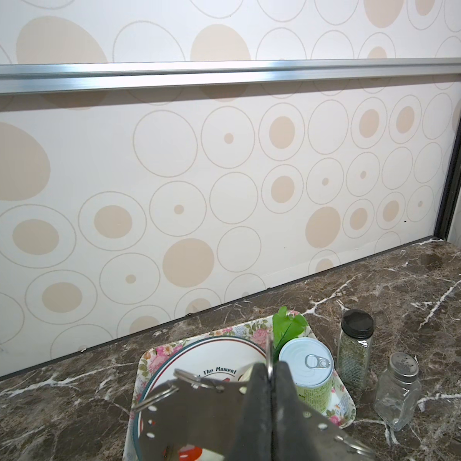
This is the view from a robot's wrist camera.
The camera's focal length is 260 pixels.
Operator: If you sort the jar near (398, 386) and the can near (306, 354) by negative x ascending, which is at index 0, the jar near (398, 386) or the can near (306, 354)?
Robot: the jar
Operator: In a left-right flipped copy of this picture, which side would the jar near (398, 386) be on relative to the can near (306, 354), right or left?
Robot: left
